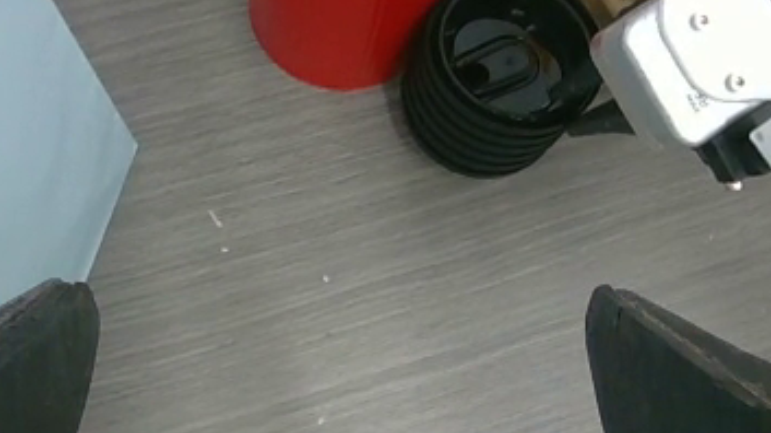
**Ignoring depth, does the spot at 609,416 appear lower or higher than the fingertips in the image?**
lower

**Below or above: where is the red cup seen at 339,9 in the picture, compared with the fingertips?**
above

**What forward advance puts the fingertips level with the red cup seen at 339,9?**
approximately 234 mm

